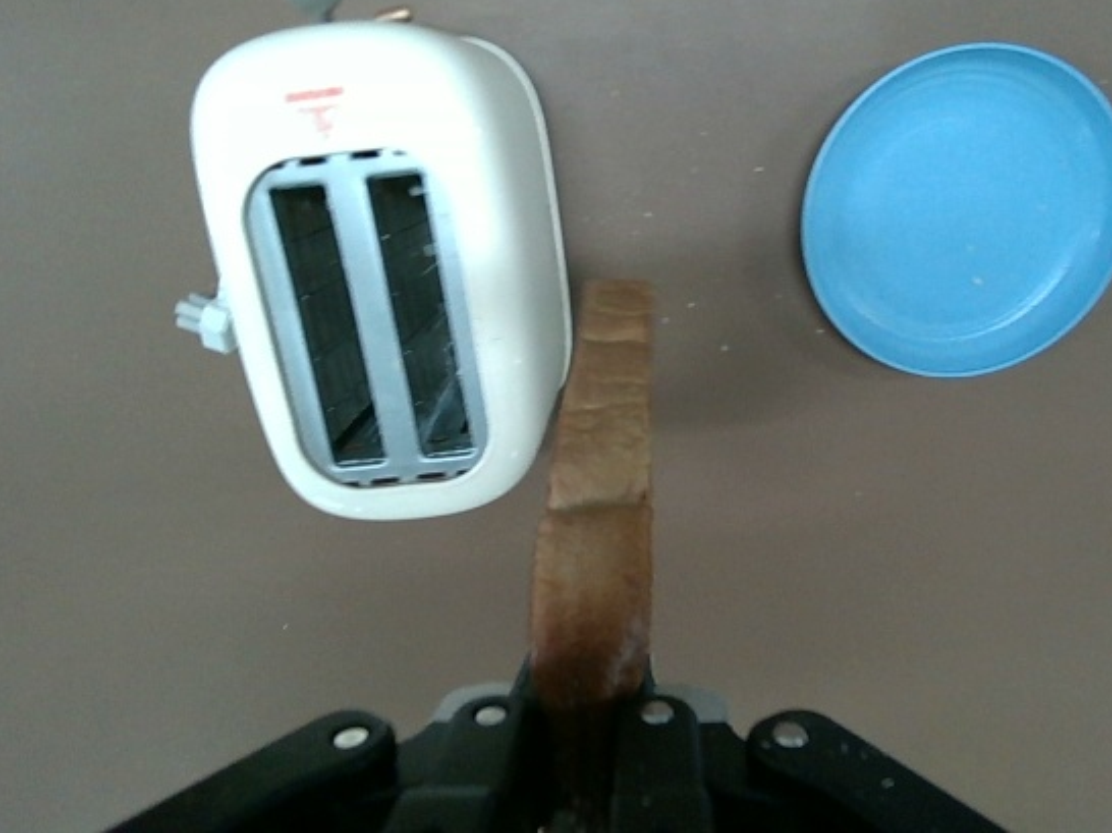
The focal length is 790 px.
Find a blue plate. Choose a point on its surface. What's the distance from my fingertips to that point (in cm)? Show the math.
Where the fingertips would meet: at (592, 651), depth ≈ 16.4 cm
Blue plate: at (968, 206), depth ≈ 48.4 cm
Forward = object depth - fingertip depth = 48.4 - 16.4 = 32.0 cm
Right of the fingertips ≈ 21.1 cm
Down from the fingertips ≈ -15.2 cm
Distance = √(forward² + right² + down²) = √(32.0² + 21.1² + (-15.2)²) = 41.2 cm
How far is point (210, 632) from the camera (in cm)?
58.3
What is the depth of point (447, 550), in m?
0.56
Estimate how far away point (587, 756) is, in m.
0.12
